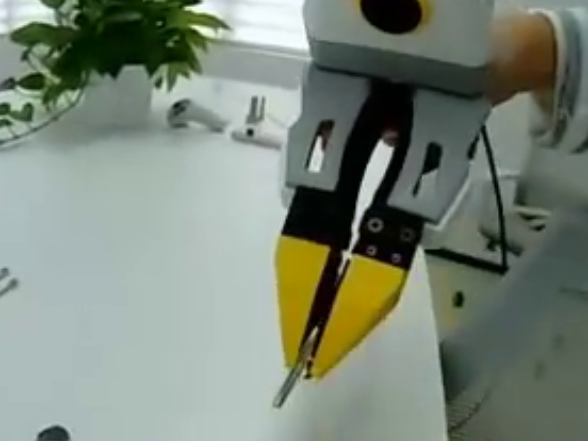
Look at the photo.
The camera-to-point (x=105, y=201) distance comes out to forty-eight centimetres.
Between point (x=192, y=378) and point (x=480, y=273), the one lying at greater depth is point (x=480, y=273).
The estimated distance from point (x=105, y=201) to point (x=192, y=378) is thirty centimetres.
